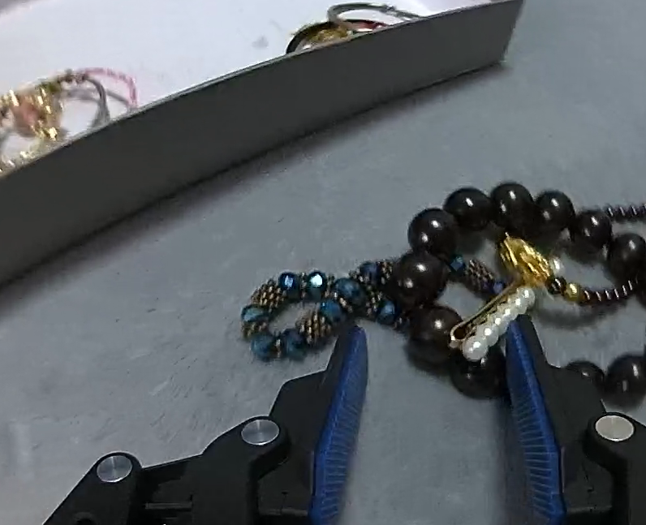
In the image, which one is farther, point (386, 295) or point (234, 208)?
point (234, 208)

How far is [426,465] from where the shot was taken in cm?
10.7

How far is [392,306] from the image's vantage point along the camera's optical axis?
0.126 meters

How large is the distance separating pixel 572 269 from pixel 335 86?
9.7cm

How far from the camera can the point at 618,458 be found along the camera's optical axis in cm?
6.2

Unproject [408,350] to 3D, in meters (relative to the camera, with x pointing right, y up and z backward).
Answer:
(0.021, -0.022, -0.125)

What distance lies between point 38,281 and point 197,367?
0.056m

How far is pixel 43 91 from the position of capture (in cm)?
16.7

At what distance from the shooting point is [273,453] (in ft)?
0.255

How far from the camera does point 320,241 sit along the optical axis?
144mm

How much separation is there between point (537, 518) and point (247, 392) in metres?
0.074

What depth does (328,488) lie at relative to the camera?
76 mm

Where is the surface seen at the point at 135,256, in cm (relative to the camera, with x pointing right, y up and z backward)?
(-5.4, 0.1, -13.6)

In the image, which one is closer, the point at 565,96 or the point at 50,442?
the point at 50,442

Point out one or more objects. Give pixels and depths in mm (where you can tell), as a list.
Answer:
- pearl clip [498,318]: 115 mm
- large dark bead bracelet [641,263]
- blue bead bracelet [316,307]
- grey tray [243,131]: 145 mm
- gold charm [523,259]: 126 mm

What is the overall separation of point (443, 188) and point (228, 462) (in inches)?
4.55

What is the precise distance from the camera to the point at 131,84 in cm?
17.3

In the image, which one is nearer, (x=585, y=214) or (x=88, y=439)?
(x=88, y=439)
